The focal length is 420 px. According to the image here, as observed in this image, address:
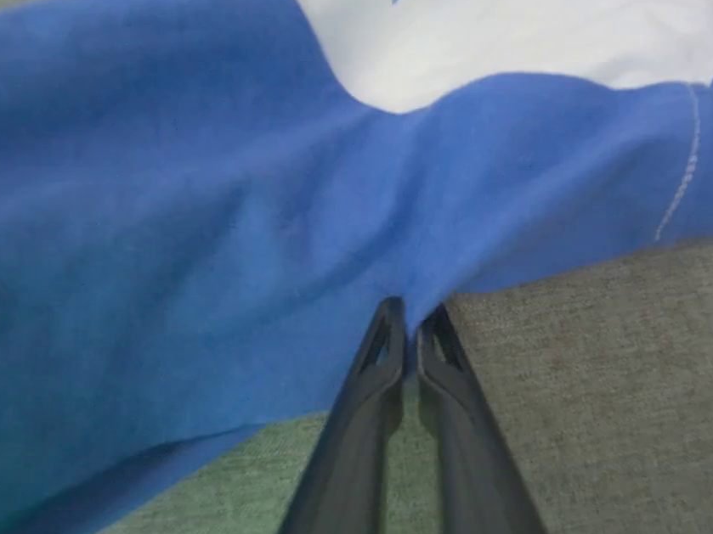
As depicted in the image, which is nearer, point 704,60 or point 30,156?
point 704,60

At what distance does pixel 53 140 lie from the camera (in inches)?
5.06

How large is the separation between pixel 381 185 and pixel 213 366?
0.223 ft

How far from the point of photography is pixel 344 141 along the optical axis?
12.6 centimetres

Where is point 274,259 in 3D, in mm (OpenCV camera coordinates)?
(-22, -2, 120)

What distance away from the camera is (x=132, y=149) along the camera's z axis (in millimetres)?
133

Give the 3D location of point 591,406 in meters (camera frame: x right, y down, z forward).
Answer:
(0.060, 0.036, 0.101)

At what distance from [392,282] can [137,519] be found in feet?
0.301

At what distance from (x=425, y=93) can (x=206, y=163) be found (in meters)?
0.068

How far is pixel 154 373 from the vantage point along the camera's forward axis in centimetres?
12.6

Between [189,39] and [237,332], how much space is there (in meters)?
0.083

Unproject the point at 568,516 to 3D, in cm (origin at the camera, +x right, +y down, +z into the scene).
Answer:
(5.2, 6.2, 9.7)

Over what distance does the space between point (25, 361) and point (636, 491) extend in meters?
0.158

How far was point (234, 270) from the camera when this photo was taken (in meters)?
0.122

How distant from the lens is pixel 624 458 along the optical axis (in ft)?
0.318

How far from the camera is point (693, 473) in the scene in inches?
3.65

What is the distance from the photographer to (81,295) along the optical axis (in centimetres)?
12.5

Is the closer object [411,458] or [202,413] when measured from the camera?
[411,458]

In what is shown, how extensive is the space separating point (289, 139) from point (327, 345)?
0.202 ft

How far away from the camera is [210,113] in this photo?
133mm
